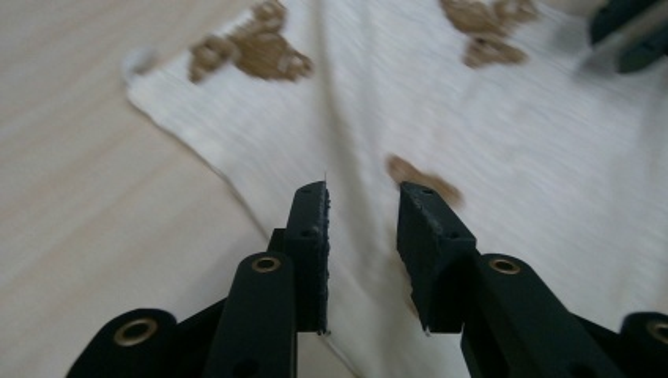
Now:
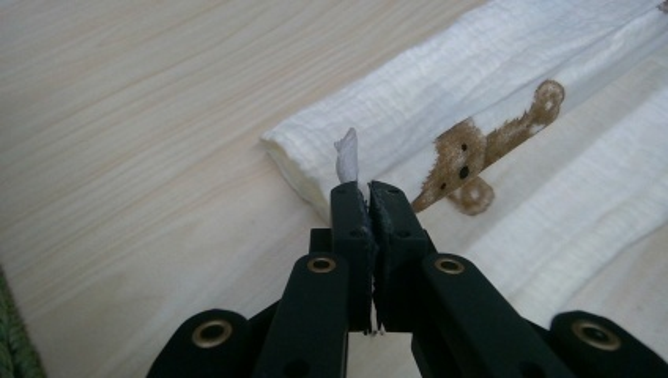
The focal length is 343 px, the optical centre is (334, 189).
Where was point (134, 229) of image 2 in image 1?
out of view
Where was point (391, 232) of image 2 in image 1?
on the gripper
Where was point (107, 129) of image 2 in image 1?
out of view
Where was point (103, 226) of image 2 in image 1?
out of view
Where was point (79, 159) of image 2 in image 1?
out of view
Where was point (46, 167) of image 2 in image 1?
out of view
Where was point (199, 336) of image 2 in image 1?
on the gripper
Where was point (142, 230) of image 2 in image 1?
out of view
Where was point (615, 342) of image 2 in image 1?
on the gripper
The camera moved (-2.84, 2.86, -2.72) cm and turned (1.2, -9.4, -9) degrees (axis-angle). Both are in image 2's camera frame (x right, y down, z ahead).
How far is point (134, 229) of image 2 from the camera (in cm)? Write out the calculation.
Match in image 1: out of view, so can't triangulate
Depth ≈ 17.2 cm
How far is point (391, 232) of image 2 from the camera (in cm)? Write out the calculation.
Match in image 1: it moves with the camera, so can't triangulate
Depth ≈ 7.9 cm
